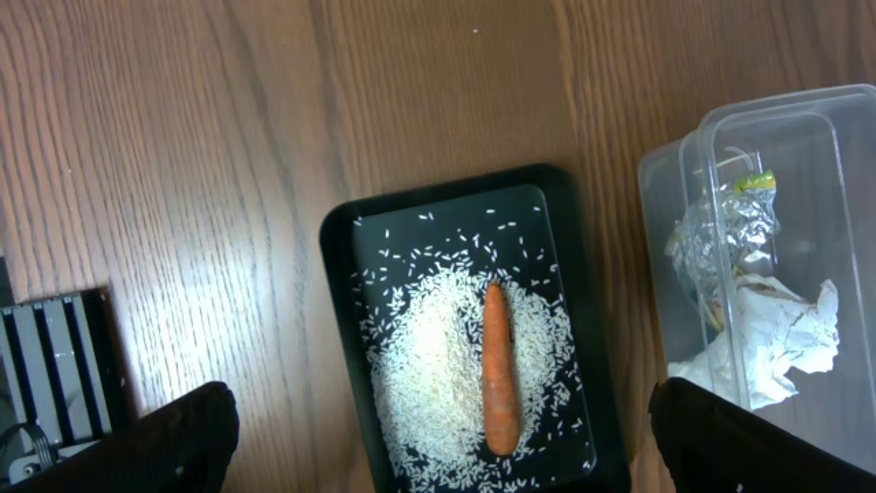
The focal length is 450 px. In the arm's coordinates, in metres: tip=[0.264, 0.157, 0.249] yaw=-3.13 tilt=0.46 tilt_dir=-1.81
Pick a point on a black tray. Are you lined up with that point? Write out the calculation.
Black tray: pixel (359, 370)
Spot straight below the gripper: (399, 286)
Error right in the image ≈ -0.031 m
Error up in the image ≈ -0.066 m
Image right, in the arm's axes = (cos(yaw), sin(yaw)) = (cos(-3.13), sin(-3.13)) = (-1.000, -0.012)
Image up, in the arm's axes = (-sin(yaw), cos(yaw)) = (0.012, -1.000)
Move = error right · image right + error up · image up = -0.031 · (-1.000, -0.012) + (-0.066) · (0.012, -1.000) = (0.030, 0.066) m
Target = tip + move = (0.264, 0.157) + (0.030, 0.066) = (0.294, 0.223) m
Distance to move = √(0.030² + 0.066²) = 0.072 m
Lined up (within 0.02 m)? 0.072 ≥ 0.02, so no
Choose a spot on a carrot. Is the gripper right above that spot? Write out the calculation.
Carrot: pixel (498, 363)
Spot straight below the gripper: (399, 286)
Error right in the image ≈ 0.078 m
Error up in the image ≈ -0.058 m
Image right, in the arm's axes = (cos(yaw), sin(yaw)) = (cos(-3.13), sin(-3.13)) = (-1.000, -0.012)
Image up, in the arm's axes = (-sin(yaw), cos(yaw)) = (0.012, -1.000)
Move = error right · image right + error up · image up = 0.078 · (-1.000, -0.012) + (-0.058) · (0.012, -1.000) = (-0.079, 0.057) m
Target = tip + move = (0.264, 0.157) + (-0.079, 0.057) = (0.185, 0.214) m
Distance to move = √((-0.079)² + 0.057²) = 0.097 m
Lined up (within 0.02 m)? 0.097 ≥ 0.02, so no
